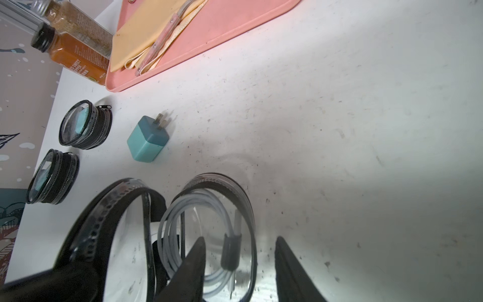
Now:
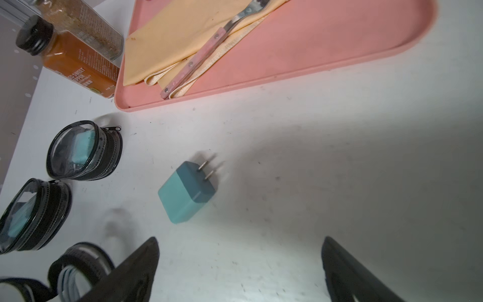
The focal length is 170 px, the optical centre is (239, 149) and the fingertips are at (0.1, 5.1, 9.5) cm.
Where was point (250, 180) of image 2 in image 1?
[192, 125]
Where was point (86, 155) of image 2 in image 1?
[82, 125]
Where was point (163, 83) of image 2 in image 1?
[137, 65]
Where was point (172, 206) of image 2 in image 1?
[135, 149]
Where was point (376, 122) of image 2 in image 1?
[274, 64]
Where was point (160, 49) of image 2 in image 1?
[136, 39]
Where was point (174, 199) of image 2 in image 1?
[136, 143]
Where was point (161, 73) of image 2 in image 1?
[136, 58]
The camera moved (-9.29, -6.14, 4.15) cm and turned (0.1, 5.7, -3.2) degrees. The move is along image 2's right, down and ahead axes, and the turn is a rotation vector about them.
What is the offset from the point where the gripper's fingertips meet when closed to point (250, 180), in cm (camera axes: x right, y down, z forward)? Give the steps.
Match in image 1: (192, 125)
Lens distortion: small
Without the rotation = (192, 125) rotated by (-0.1, -5.7, 3.2) degrees = (175, 121)
Parallax in x = 175 - 250 = -75 px
Pixels from centre = 175 - 239 = -64 px
Depth = (focal length * move right - pixels from centre * move ahead) / parallax = (170 * (-9.29) - (-64) * 4.15) / (-75) = (-1579.3 - (-265.6)) / (-75) = -1313.7 / (-75) = 17.5 cm
Right of the camera: about 1.1 cm
Down from the camera: about 3.0 cm
From the fingertips = (right, down, depth) - fingertips = (1.1, 3.0, 17.5) - (0.1, 5.1, 9.5) = (1.0, -2.1, 8.0) cm
If I closed now, would that point be between the fingertips? no
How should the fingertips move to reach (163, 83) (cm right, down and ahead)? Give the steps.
Match in image 1: (137, 65)
Lens distortion: small
Without the rotation = (137, 65) rotated by (-0.1, -5.7, 3.2) degrees = (118, 53)
Parallax in x = 118 - 163 = -45 px
Pixels from centre = 118 - 239 = -121 px
Depth = (focal length * move right - pixels from centre * move ahead) / parallax = (170 * (-9.29) - (-121) * 4.15) / (-45) = (-1579.3 - (-502.15)) / (-45) = -1077.15 / (-45) = 23.9 cm
Right of the camera: about -10.8 cm
Down from the camera: about -8.7 cm
From the fingertips = (right, down, depth) - fingertips = (-10.8, -8.7, 23.9) - (0.1, 5.1, 9.5) = (-10.9, -13.8, 14.4) cm
If I closed now, would that point be between the fingertips? no
